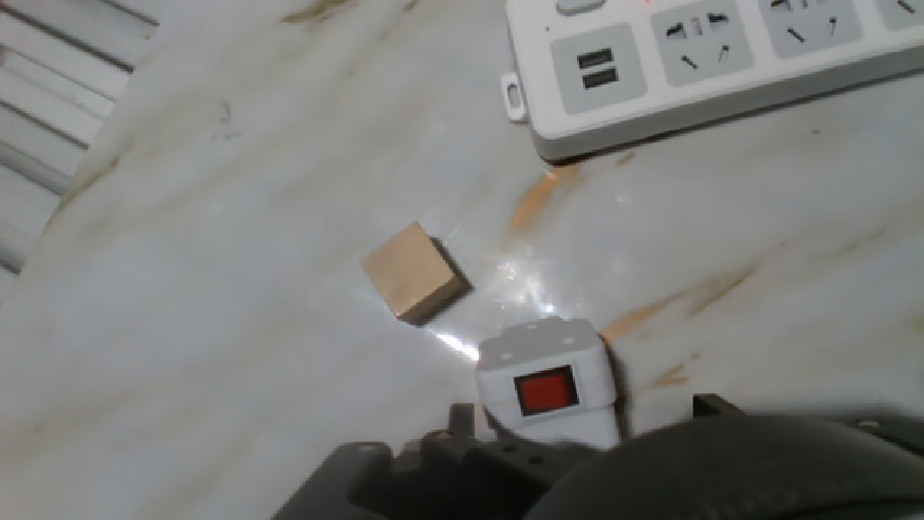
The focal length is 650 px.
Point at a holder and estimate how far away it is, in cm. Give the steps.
Location: (546, 383)
Opposite edges: (477, 383), (614, 383)
Size in the image = 614 - 477 = 137 px
Physical size: about 4.4 cm
Depth = focal length * physical size / size in the image = 650 * 4.4 / 137 = 20.9 cm
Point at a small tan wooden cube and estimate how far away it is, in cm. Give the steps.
Location: (415, 270)
Opposite edges: (390, 240), (441, 310)
Size in the image = sqrt((441 - 390)^2 + (310 - 240)^2) = 87 px
Physical size: about 3.9 cm
Depth = focal length * physical size / size in the image = 650 * 3.9 / 87 = 29.1 cm
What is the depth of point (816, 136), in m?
0.281
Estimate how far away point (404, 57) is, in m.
0.316
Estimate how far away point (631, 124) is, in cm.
27.0
